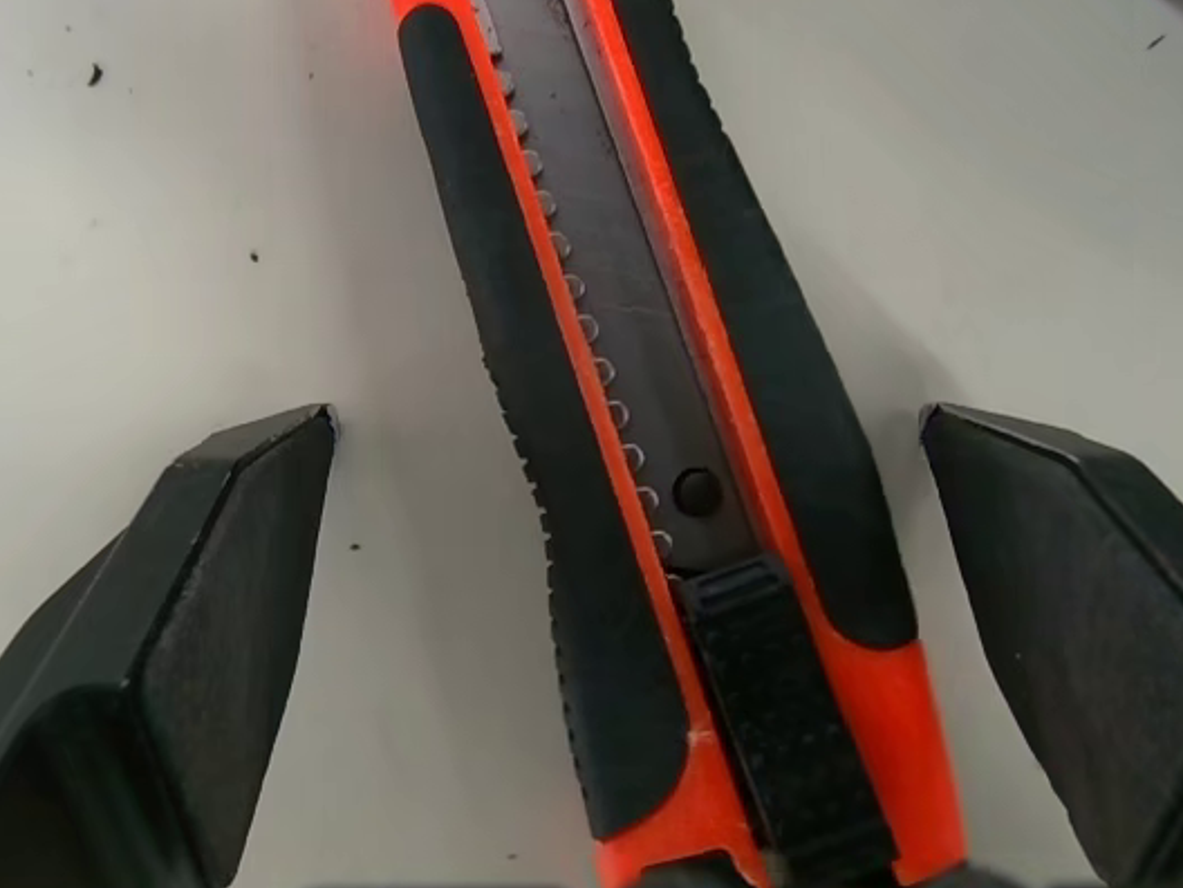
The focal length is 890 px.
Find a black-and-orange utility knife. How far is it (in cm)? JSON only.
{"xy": [756, 734], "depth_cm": 7.9}
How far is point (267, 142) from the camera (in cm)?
10.2
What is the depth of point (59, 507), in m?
0.099
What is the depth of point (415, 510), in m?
0.099
